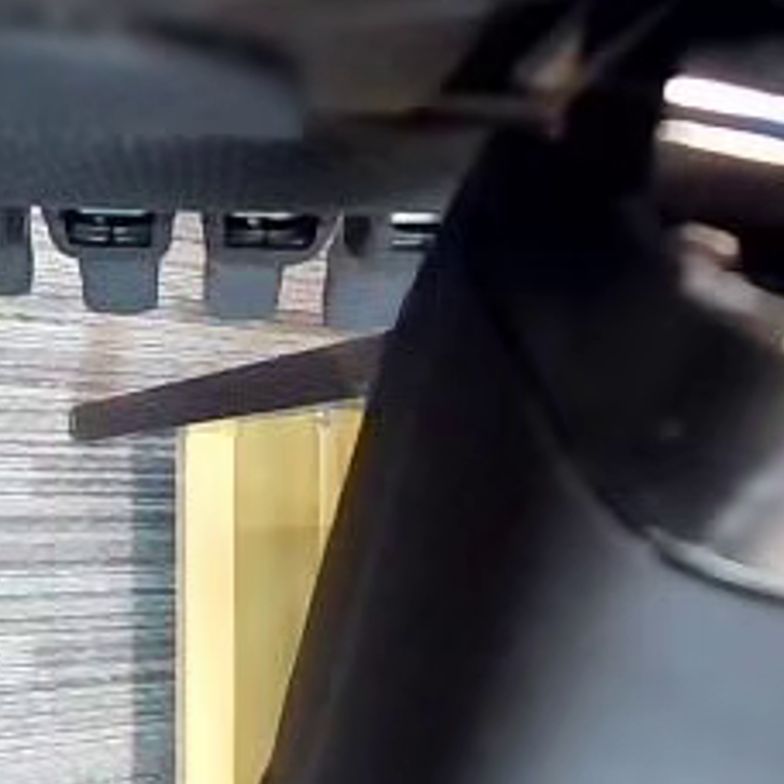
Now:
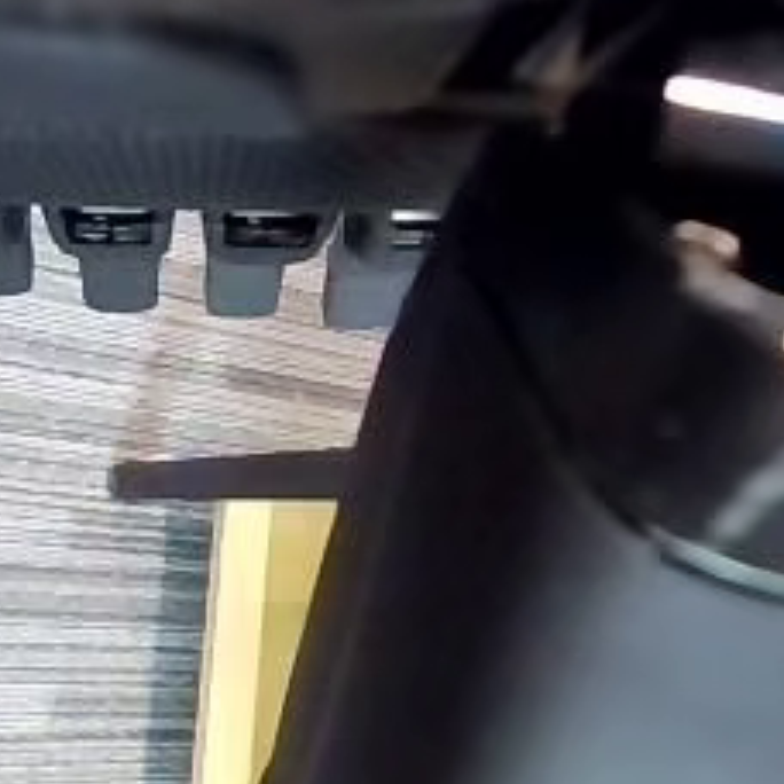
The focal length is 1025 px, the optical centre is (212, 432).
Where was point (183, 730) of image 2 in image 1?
[167, 671]
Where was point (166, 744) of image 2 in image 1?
[151, 686]
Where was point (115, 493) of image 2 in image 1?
[76, 436]
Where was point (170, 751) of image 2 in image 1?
[155, 693]
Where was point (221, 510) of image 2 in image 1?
[184, 442]
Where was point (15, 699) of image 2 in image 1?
out of view
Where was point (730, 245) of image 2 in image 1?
on the gripper
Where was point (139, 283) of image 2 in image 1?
on the gripper
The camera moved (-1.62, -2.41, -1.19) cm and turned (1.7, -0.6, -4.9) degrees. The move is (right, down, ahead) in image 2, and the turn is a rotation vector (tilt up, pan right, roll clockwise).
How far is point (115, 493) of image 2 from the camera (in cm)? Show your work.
In image 1: (76, 436)
Lens distortion: small
Corrected for the turn = (76, 436) rotated by (-1.7, 0.6, 4.9) degrees = (86, 455)
Parallax in y = 455 - 493 = -38 px
Pixels from centre = 455 - 432 = 23 px
Depth = (focal length * move down - pixels from centre * move ahead) / parallax = (1025 * (-2.41) - 23 * (-1.19)) / (-38) = (-2470.25 - (-27.37)) / (-38) = -2442.88 / (-38) = 64.3 cm
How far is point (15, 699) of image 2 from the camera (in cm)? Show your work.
In image 1: out of view, so can't triangulate
Depth by eye: about 61.9 cm
